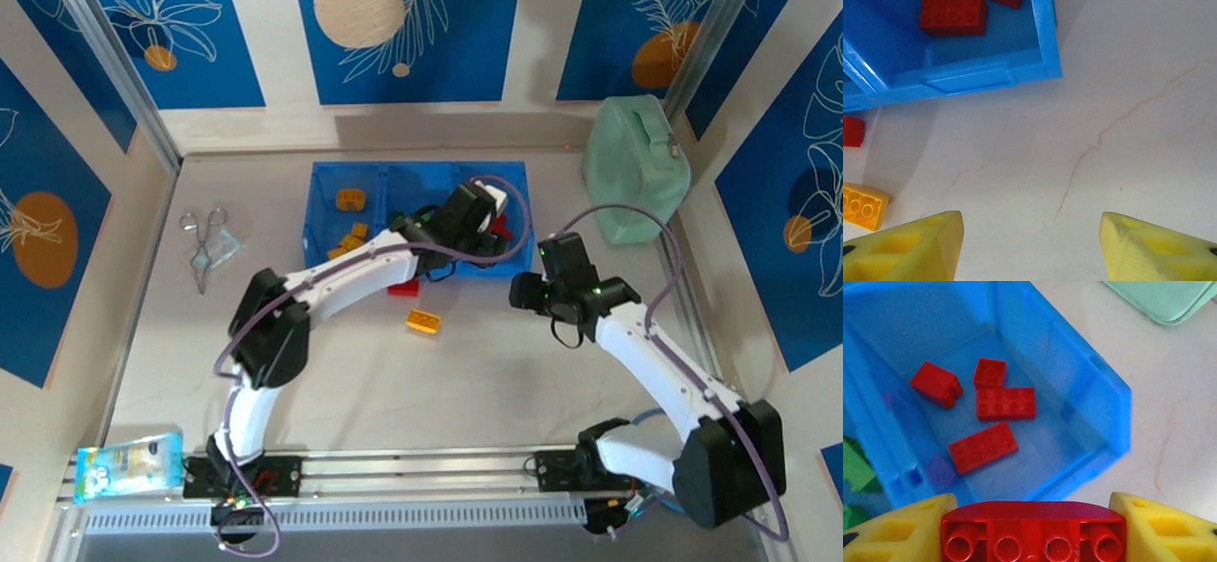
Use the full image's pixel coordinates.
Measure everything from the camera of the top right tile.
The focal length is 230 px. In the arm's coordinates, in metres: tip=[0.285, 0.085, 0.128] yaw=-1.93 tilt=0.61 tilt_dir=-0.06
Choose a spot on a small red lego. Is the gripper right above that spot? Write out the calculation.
Small red lego: pixel (852, 132)
Where the gripper would land: (1057, 192)
Gap right in the picture ~ -0.217 m
Gap up in the picture ~ 0.058 m
Picture right, in the arm's axes = (cos(yaw), sin(yaw)) = (cos(-1.93), sin(-1.93)) = (-0.352, -0.936)
Picture up, in the arm's axes = (-sin(yaw), cos(yaw)) = (0.936, -0.352)
Move = gap right * picture right + gap up * picture up = -0.217 * (-0.352, -0.936) + 0.058 * (0.936, -0.352) = (0.131, 0.183) m
New position = tip + move = (0.285, 0.085) + (0.131, 0.183) = (0.416, 0.268) m
Length of the move = sqrt(0.131**2 + 0.183**2) = 0.225 m
Lined up (within 0.02 m)? 0.225 >= 0.02, so no
